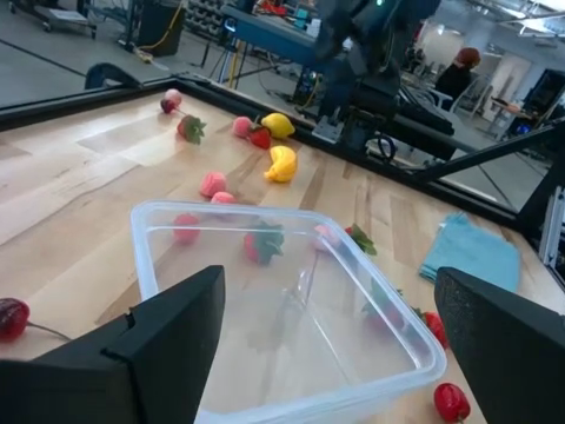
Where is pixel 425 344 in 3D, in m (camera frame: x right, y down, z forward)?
(0.089, 0.082, 0.231)

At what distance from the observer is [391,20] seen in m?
0.524

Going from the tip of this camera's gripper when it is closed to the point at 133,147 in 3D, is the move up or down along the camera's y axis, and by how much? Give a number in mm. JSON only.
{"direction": "up", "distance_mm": 104}

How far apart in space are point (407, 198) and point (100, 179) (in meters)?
0.463

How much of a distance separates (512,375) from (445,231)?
1.687ft

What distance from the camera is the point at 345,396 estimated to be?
0.179 meters

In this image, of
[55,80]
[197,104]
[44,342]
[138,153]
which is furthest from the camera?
[55,80]

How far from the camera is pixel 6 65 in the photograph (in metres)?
2.508

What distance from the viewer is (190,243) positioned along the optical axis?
291 mm

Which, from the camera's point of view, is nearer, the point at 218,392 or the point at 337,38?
the point at 218,392

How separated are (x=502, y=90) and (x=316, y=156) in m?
3.790

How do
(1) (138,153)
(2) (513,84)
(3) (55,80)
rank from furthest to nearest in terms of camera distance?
1. (2) (513,84)
2. (3) (55,80)
3. (1) (138,153)

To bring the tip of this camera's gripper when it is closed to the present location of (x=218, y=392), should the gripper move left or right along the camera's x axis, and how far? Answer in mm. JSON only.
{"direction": "left", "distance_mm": 57}

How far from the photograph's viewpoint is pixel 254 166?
1.858 ft

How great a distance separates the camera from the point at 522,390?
0.231 feet

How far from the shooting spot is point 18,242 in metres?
0.308

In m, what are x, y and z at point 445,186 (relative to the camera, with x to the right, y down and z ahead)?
(0.305, -0.047, 0.699)

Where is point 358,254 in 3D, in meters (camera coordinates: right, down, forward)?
(0.058, 0.033, 0.290)

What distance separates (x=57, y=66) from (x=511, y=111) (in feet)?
12.483

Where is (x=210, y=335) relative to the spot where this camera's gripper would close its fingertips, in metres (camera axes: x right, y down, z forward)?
(-0.032, 0.009, -0.017)

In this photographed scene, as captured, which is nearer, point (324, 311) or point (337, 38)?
point (324, 311)

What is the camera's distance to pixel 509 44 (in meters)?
3.529

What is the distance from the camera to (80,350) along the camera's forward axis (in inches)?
2.39

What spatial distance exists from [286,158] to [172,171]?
16.2 centimetres

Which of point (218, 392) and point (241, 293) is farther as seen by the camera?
point (241, 293)

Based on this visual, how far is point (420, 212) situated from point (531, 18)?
3.934 m

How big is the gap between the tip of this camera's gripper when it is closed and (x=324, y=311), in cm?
23.0
